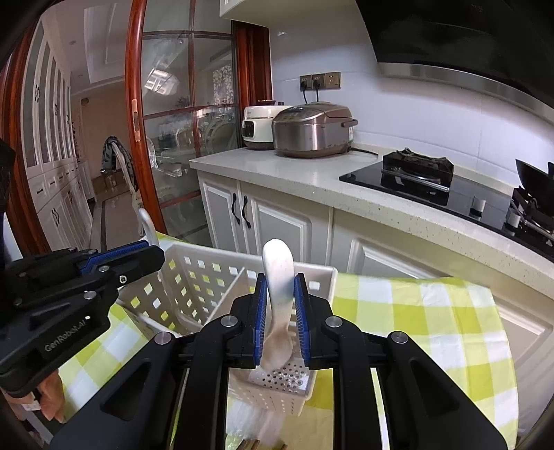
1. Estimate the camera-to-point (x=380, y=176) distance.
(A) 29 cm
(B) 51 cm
(B)
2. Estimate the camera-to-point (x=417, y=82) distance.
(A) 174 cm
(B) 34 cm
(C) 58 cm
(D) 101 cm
(C)
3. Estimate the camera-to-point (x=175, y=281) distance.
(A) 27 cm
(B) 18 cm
(B)
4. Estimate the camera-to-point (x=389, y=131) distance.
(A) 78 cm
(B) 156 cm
(A)
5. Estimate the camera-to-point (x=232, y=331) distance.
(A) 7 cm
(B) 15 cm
(A)
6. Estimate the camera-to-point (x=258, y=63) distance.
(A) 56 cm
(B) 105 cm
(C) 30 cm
(B)
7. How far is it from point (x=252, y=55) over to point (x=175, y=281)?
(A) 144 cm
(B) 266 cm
(A)
